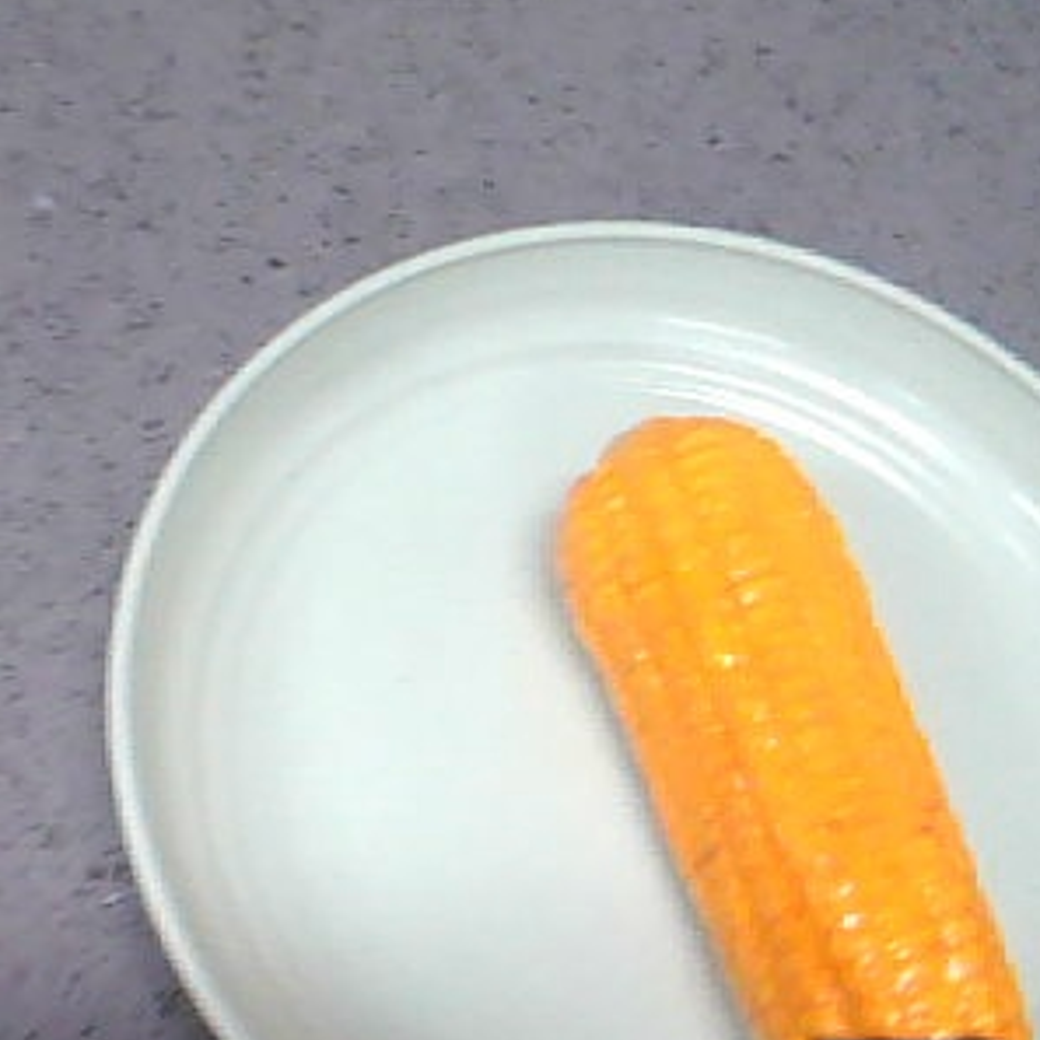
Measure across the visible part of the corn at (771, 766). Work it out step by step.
Actual size: about 4.5 cm
Opposite edges: (655, 815), (913, 707)
Size in the image = sqrt((913 - 655)^2 + (815 - 707)^2) = 280 px
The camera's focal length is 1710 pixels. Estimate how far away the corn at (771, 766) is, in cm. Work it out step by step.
Distance from the camera = focal length * actual size / size in the image = 1710 * 4.5 / 280 = 27.5 cm
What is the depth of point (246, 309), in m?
0.346
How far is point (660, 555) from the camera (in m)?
0.288
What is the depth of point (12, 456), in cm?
32.4
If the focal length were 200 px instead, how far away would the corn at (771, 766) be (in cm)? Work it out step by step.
Distance from the camera = focal length * actual size / size in the image = 200 * 4.5 / 280 = 3.2 cm
